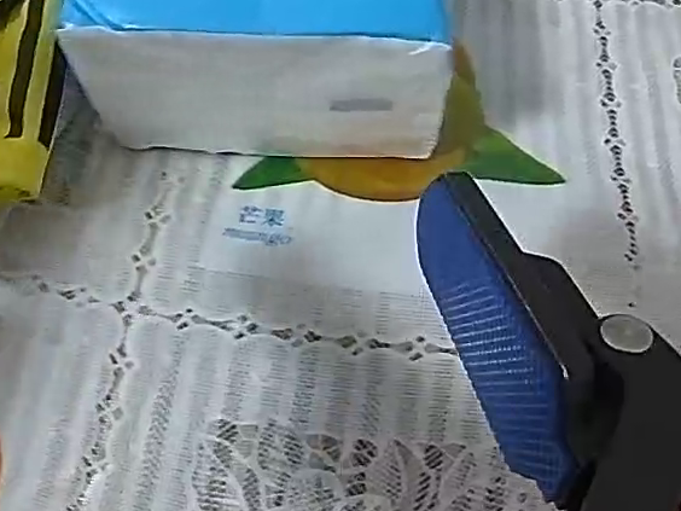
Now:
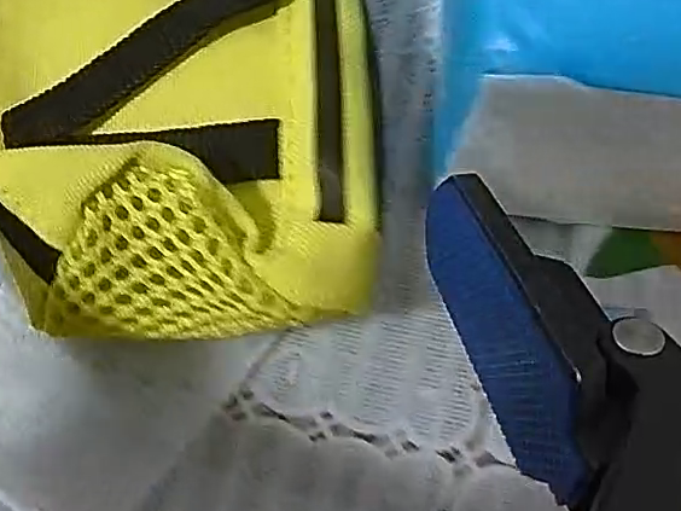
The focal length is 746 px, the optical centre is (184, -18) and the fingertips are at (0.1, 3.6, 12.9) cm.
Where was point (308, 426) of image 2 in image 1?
[24, 285]
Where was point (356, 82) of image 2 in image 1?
[43, 60]
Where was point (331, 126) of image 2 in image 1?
[23, 85]
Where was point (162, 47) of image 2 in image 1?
out of view
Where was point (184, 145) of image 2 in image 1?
out of view
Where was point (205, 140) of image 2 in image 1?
out of view
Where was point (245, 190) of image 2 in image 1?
out of view
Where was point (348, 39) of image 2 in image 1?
[43, 36]
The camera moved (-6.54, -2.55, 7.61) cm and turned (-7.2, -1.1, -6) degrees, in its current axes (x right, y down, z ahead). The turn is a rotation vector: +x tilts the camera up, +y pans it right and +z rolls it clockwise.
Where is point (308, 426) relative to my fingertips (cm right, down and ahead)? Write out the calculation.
Match in image 1: (24, 285)
Lens distortion: too large to triangulate
Estimated depth ≈ 11.2 cm
Right of the camera ≈ 2.2 cm
Down from the camera ≈ 7.7 cm
Offset = (right, down, depth) − fingertips = (2.2, 7.7, 11.2) − (0.1, 3.6, 12.9) = (2.1, 4.1, -1.7) cm
If I closed now, would that point be between the fingertips? no
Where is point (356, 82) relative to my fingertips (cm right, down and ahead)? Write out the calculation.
Match in image 1: (43, 60)
Lens distortion: small
With the camera's turn undone = (43, 60) rotated by (7.2, 1.1, 6) degrees = (56, -48)
Parallax in x = 56 − 356 = -300 px
Pixels from centre = 56 − 184 = -128 px
Depth = (focal length × move right − pixels from centre × move ahead) / parallax = (746 × (-6.54) − (-128) × 7.61) / (-300) = (-4878.84 − (-974.08)) / (-300) = -3904.76 / (-300) = 13.0 cm
Right of the camera = (x − centre x) × depth / focal length = (356 − 184) × 13.0 / 746 = 3.0 cm
Down from the camera = (y − centre y) × depth / focal length = (82 − (-18)) × 13.0 / 746 = 1.7 cm
Offset = (right, down, depth) − fingertips = (3.0, 1.7, 13.0) − (0.1, 3.6, 12.9) = (2.9, -1.9, 0.1) cm
If I closed now, would that point be between the fingertips? maybe
